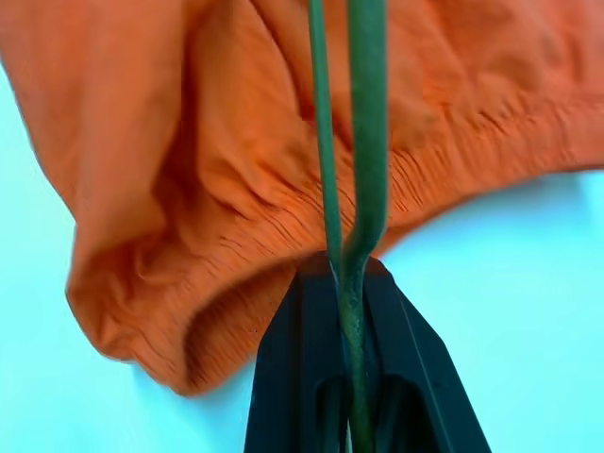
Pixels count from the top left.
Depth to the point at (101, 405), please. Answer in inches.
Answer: roughly 4 inches
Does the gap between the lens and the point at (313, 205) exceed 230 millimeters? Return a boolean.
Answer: false
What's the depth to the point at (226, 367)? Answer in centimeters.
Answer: roughly 10 centimeters
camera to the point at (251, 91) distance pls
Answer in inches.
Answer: roughly 4 inches
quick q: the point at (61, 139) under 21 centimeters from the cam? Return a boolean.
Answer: true
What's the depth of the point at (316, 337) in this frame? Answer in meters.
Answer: roughly 0.06 meters
